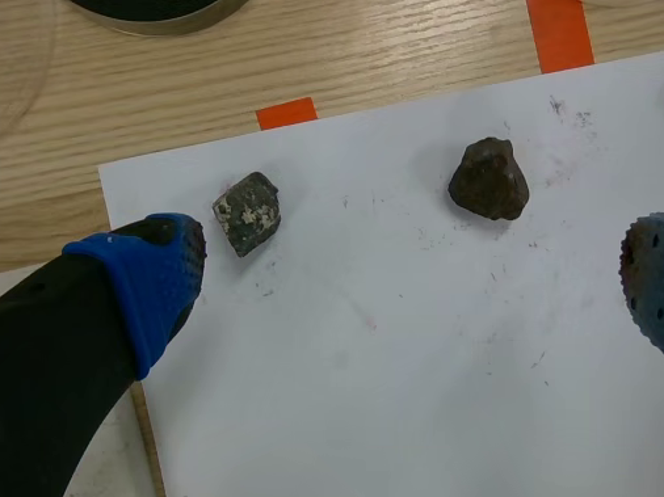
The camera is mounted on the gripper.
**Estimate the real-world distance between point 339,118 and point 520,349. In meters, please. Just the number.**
0.104

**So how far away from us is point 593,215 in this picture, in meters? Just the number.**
0.178

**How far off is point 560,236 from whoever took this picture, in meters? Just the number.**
0.178

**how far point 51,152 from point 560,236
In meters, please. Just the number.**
0.181

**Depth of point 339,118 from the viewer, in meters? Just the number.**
0.181

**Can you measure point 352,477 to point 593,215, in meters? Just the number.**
0.126

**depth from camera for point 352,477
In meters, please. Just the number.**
0.181

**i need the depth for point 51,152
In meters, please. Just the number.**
0.184

